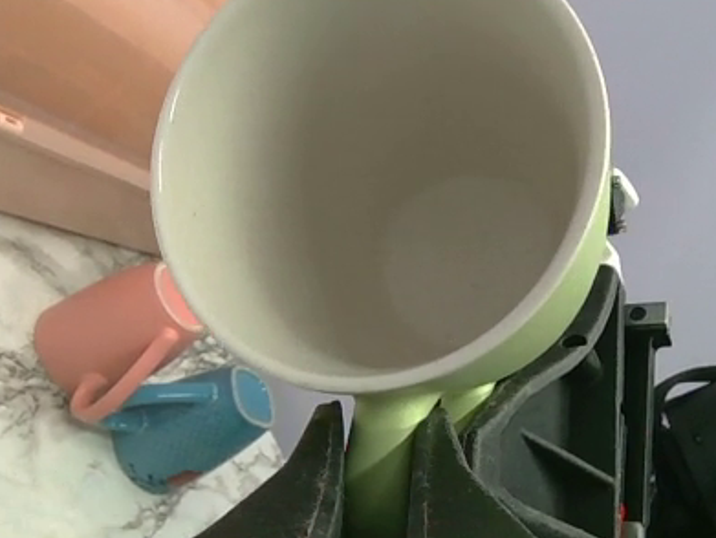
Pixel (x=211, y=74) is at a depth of 0.142 meters.
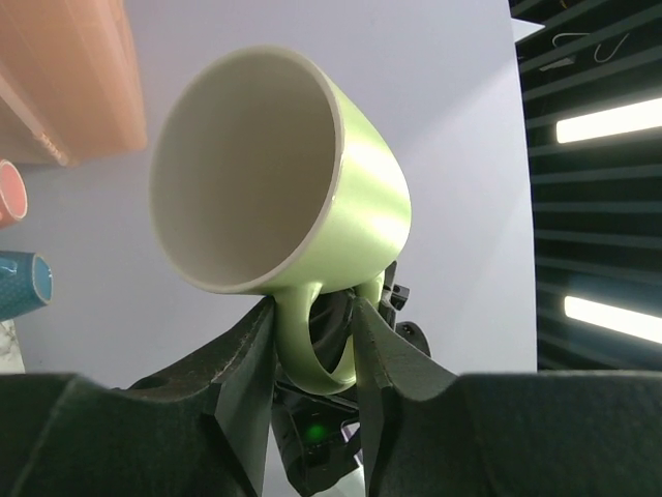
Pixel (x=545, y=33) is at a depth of 1.947 meters.
